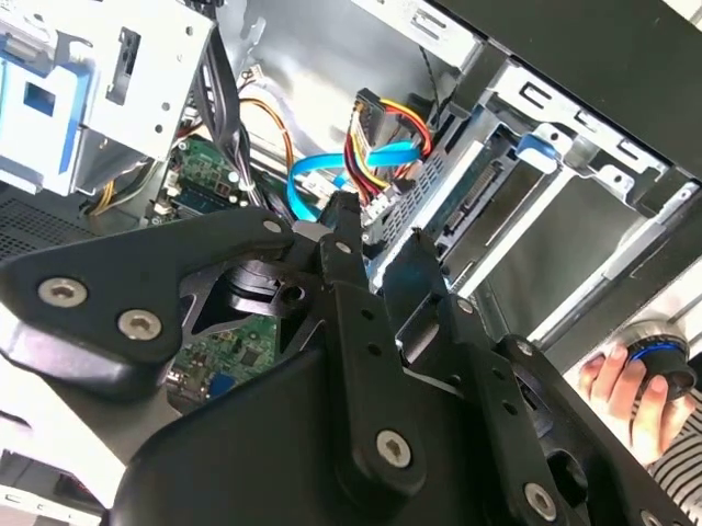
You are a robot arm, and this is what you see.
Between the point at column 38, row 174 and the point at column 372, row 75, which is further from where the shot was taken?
point at column 372, row 75
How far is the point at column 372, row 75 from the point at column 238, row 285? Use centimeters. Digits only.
25.4
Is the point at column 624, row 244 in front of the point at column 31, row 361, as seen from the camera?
no
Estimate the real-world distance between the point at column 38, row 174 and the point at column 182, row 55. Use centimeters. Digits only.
8.7
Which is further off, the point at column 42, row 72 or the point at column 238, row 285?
point at column 42, row 72
